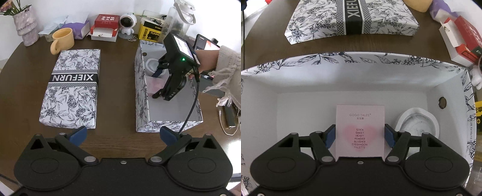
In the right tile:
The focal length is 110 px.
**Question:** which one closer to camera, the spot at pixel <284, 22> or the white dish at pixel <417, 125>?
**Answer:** the white dish at pixel <417, 125>

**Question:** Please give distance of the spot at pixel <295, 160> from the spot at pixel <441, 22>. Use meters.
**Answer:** approximately 0.411 meters

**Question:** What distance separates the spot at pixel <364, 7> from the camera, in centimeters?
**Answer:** approximately 17.9 centimeters

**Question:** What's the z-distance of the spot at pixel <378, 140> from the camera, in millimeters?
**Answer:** approximately 118 millimeters

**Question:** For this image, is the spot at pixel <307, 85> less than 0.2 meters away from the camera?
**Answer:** yes

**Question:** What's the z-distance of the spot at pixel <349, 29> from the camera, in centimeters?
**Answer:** approximately 19.1 centimeters

